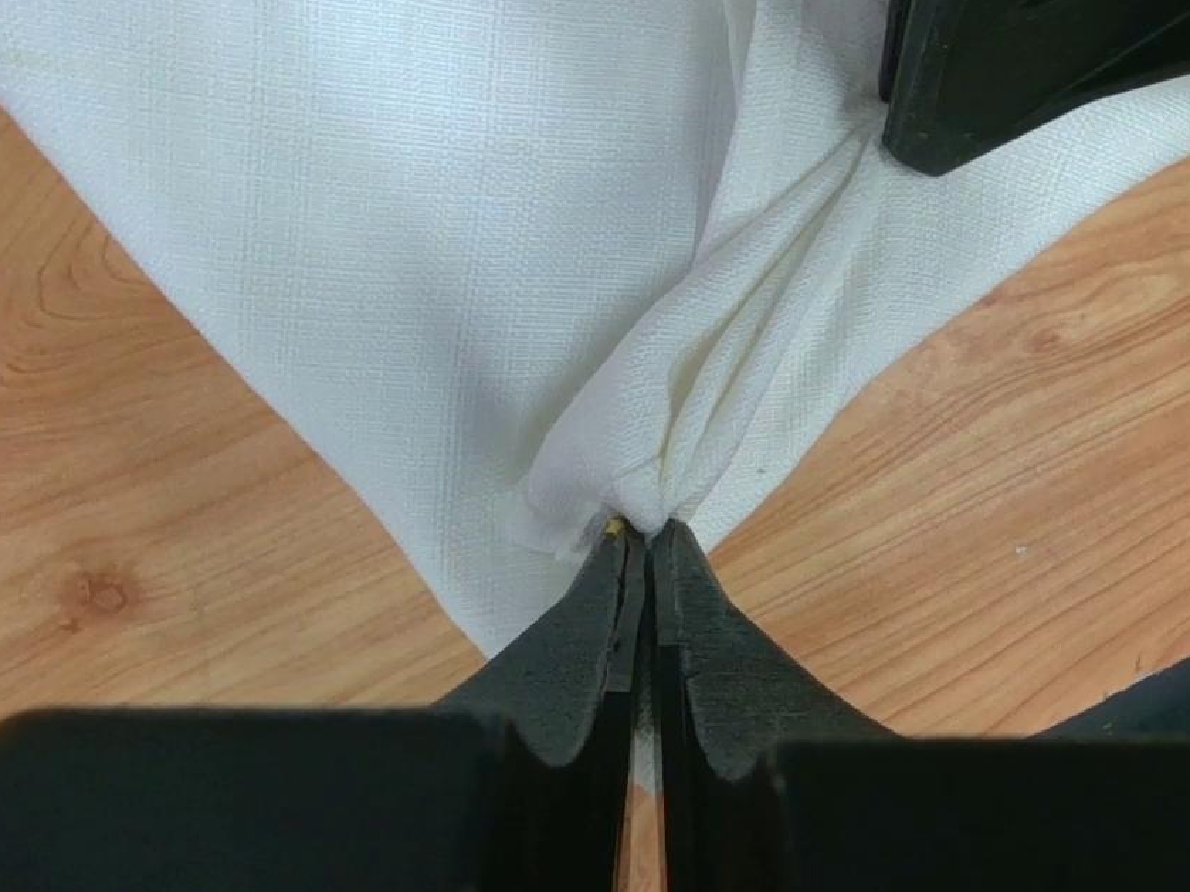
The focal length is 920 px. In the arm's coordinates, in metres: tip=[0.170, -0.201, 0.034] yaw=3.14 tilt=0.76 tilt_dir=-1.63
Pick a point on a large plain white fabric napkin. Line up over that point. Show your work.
Large plain white fabric napkin: pixel (467, 142)
Going straight down, the gripper lands at: (642, 511)
Error right in the picture ≈ -0.032 m
Error up in the picture ≈ 0.067 m
Picture right, in the arm's axes = (cos(yaw), sin(yaw)) = (cos(3.14), sin(3.14)) = (-1.000, 0.002)
Picture up, in the arm's axes = (-sin(yaw), cos(yaw)) = (-0.002, -1.000)
Move = error right · picture right + error up · picture up = -0.032 · (-1.000, 0.002) + 0.067 · (-0.002, -1.000) = (0.032, -0.067) m
Target = tip + move = (0.170, -0.201) + (0.032, -0.067) = (0.202, -0.268) m
Length of the move = √(0.032² + (-0.067)²) = 0.074 m
Lined up before moving (within 0.02 m)? 0.074 ≥ 0.02, so no
